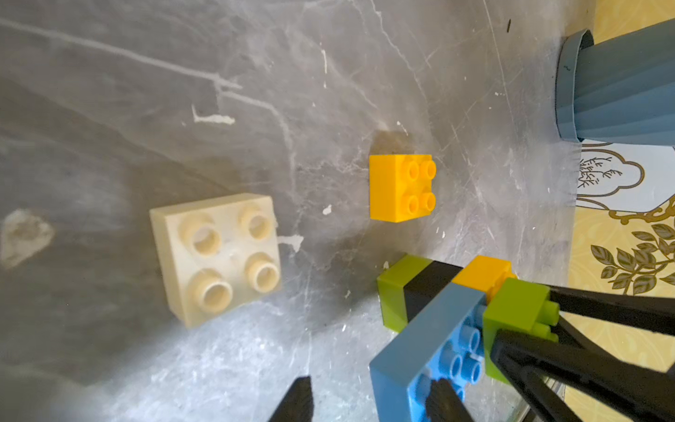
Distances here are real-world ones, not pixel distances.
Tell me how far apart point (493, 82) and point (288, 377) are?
0.837 ft

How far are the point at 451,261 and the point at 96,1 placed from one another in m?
0.23

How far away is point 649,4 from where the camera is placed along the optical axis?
1.577 ft

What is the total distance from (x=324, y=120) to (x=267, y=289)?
2.96 inches

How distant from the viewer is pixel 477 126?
241mm

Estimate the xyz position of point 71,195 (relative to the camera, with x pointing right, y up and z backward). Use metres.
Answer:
(-0.070, 0.004, -0.090)

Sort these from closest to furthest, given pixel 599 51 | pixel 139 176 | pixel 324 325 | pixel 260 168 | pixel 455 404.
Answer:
pixel 455 404 < pixel 139 176 < pixel 260 168 < pixel 324 325 < pixel 599 51

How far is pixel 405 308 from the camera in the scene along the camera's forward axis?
16.7cm

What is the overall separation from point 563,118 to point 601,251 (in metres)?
0.32

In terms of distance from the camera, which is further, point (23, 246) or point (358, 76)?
point (358, 76)

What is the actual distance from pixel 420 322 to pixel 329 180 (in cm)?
7.2

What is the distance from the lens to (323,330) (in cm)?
15.3

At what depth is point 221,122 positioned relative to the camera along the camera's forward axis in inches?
4.49

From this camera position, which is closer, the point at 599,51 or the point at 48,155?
the point at 48,155

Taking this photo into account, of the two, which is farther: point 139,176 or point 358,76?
point 358,76

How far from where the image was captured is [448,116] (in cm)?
21.2

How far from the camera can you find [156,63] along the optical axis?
3.96 inches

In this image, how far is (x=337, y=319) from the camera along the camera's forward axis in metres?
0.16

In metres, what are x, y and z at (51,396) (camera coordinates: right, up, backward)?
(-0.077, -0.047, -0.091)

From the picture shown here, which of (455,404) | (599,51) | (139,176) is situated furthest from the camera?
(599,51)

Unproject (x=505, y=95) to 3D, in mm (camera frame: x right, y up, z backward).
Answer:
(153, 97, -272)

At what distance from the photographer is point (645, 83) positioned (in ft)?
1.02

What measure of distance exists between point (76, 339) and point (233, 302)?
4.1cm
